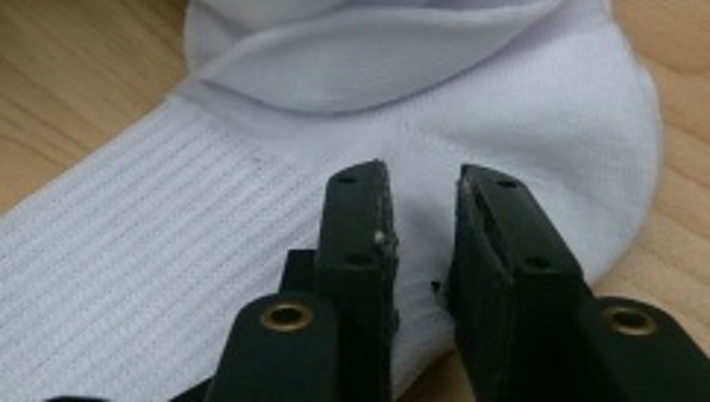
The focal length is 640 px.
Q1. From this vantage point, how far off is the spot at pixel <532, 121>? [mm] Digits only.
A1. 115

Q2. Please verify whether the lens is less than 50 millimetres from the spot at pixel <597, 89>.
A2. No.

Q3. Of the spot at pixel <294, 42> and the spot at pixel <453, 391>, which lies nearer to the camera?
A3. spot at pixel <453, 391>

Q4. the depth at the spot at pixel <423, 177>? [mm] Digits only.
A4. 110

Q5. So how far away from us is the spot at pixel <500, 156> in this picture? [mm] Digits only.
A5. 112

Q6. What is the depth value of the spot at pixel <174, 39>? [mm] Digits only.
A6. 147

